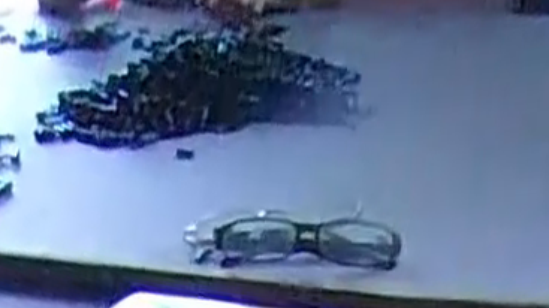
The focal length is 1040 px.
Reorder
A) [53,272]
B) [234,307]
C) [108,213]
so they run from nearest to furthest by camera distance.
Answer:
[234,307] < [53,272] < [108,213]

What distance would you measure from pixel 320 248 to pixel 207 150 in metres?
0.368

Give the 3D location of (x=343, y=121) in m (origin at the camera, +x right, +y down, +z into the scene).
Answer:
(0.078, -0.037, 1.191)

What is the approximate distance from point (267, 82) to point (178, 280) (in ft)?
1.749

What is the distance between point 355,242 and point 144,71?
0.447 meters

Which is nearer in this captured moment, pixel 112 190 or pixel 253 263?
pixel 253 263

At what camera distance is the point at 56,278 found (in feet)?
2.588

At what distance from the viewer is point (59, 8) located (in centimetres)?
182.8

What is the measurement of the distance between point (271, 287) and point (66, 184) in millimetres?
478

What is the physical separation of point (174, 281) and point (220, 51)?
52.7 cm

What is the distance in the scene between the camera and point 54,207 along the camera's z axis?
1.193 m

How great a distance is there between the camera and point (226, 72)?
1.251m

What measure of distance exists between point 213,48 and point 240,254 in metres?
0.511

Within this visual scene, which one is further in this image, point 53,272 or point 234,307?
point 53,272

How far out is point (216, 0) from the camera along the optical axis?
5.580 feet

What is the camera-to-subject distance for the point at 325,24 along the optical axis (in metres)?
1.099

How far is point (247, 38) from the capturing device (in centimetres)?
115.9

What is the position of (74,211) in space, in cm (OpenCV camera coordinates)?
(-23.1, 6.6, 118.3)

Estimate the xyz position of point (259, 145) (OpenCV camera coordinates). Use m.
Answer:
(-0.017, -0.009, 1.142)

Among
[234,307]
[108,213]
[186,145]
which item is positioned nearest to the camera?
[234,307]

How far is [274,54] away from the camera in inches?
45.60

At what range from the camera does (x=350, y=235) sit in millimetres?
755

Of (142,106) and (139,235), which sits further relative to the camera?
(139,235)
